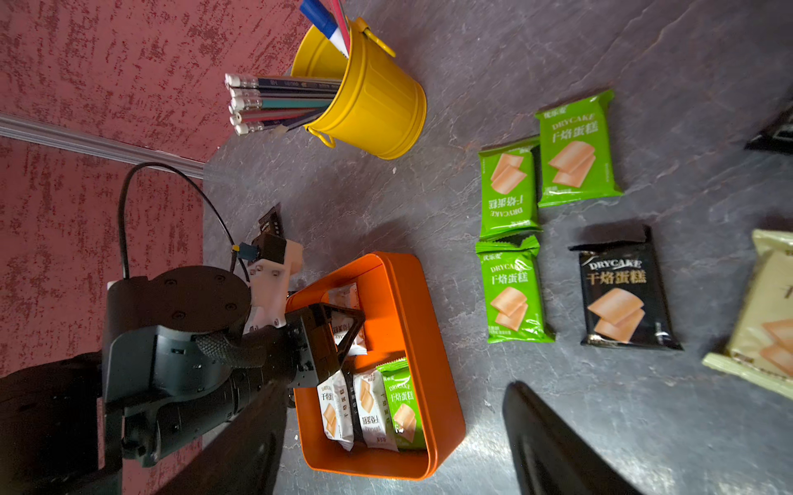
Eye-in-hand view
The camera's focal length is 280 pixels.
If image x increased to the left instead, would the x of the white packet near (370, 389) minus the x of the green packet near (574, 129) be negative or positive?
positive
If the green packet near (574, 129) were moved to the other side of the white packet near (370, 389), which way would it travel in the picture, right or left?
left
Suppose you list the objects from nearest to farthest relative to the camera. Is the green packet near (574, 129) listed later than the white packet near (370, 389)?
no
